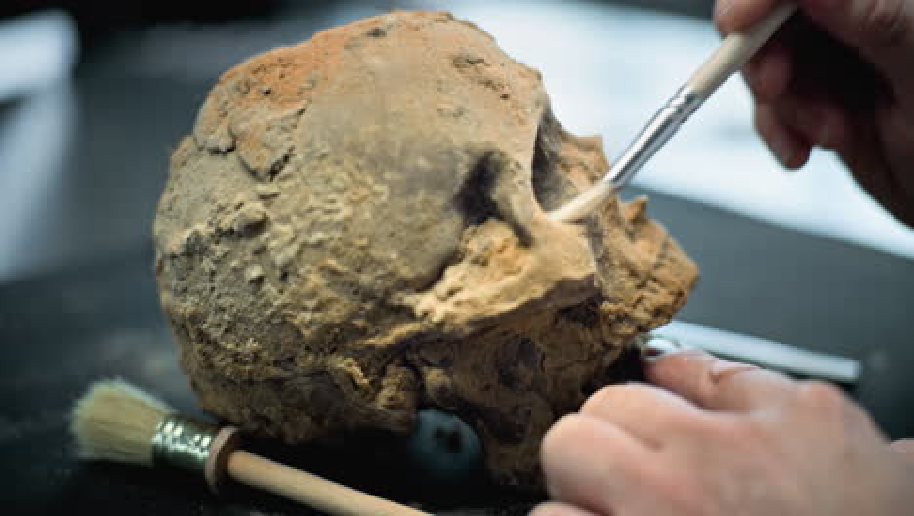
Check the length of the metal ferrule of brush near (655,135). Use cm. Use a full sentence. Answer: The maximum extent of the metal ferrule of brush near (655,135) is roughly 3.9 cm.
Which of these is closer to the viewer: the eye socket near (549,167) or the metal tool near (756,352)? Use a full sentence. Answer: Out of the eye socket near (549,167) and the metal tool near (756,352), closest to the camera is the eye socket.
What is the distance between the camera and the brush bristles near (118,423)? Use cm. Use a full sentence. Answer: The brush bristles near (118,423) are at a depth of 47.4 cm.
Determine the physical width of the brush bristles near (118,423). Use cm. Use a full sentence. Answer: The real width of the brush bristles near (118,423) is roughly 3.0 cm.
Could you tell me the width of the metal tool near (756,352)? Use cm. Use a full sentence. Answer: A gripper closing on the metal tool near (756,352) needs an opening of about 1.0 cm.
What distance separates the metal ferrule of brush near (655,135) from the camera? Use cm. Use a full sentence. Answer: By my estimate, the metal ferrule of brush near (655,135) is 41.9 cm from the camera.
